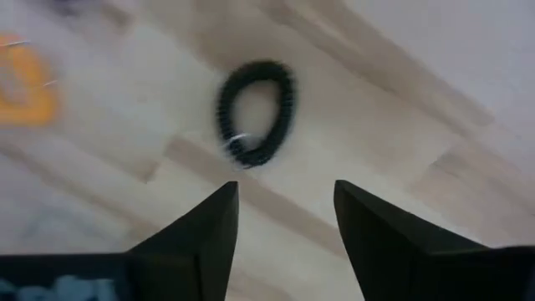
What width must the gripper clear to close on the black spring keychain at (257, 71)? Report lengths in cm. 4.0
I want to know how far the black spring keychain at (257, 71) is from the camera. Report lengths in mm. 138
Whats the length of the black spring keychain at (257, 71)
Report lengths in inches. 2.3
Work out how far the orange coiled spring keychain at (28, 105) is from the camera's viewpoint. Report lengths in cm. 16.2
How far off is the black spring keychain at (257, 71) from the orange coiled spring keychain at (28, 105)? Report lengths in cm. 14.1
